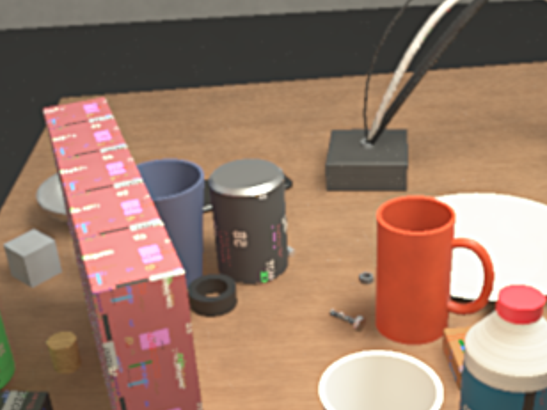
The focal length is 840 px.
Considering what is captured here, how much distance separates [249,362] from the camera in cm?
73.7

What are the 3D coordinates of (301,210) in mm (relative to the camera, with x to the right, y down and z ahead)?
(32, 6, 976)

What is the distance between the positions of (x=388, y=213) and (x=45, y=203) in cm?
44.1

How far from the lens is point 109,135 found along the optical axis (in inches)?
25.60

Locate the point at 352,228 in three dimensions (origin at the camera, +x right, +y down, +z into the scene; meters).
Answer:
(0.087, 0.026, 0.934)

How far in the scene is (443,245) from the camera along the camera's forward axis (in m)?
0.70

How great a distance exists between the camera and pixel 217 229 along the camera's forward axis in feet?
2.72

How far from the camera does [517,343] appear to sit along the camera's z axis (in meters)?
0.57

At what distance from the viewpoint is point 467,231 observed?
0.91m

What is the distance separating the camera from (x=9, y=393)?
2.211ft

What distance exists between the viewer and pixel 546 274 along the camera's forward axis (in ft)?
2.69

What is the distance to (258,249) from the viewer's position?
32.31 inches

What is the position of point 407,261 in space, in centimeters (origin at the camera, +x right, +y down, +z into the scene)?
(11.2, 4.8, 70.8)
